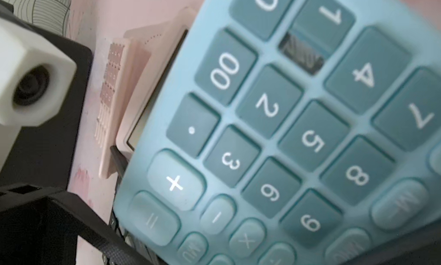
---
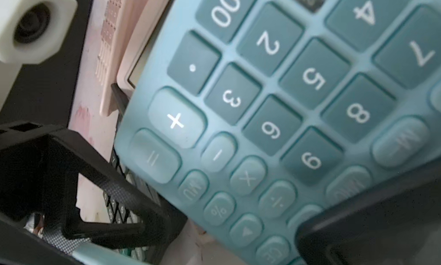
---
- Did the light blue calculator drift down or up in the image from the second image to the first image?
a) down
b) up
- a
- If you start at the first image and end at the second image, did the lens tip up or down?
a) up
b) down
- b
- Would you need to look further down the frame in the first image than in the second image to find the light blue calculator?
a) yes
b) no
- a
